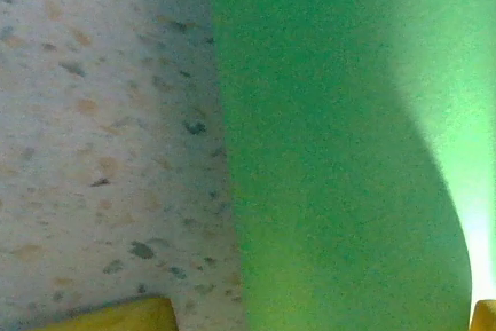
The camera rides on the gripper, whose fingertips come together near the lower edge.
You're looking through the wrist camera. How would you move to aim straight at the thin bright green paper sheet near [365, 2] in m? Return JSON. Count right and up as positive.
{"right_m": 0.007, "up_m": 0.063}
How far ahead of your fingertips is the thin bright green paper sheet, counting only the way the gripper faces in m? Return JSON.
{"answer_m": 0.008}
